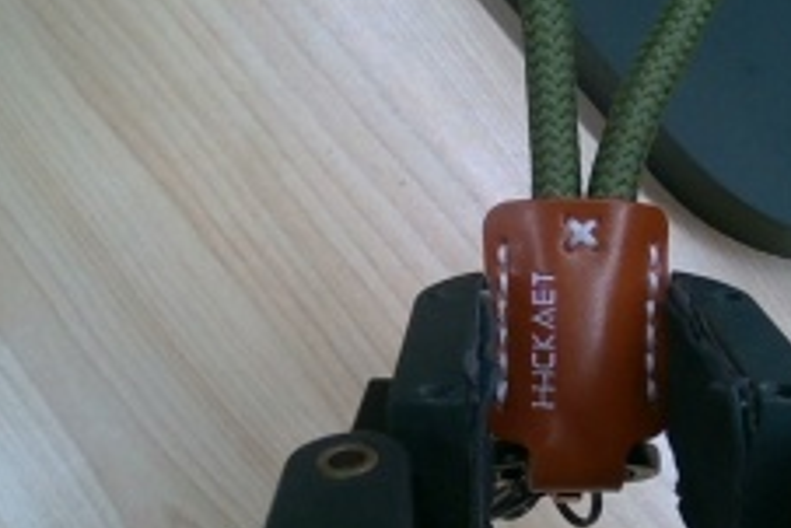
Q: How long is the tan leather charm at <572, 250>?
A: 3.2 cm
